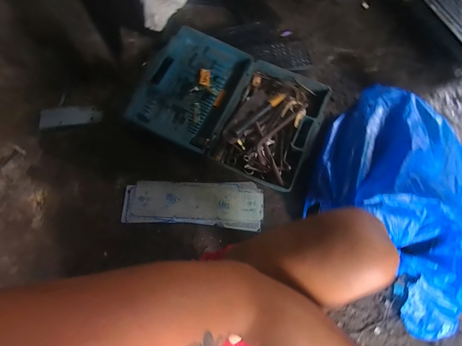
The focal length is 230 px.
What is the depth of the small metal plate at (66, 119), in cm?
86.3
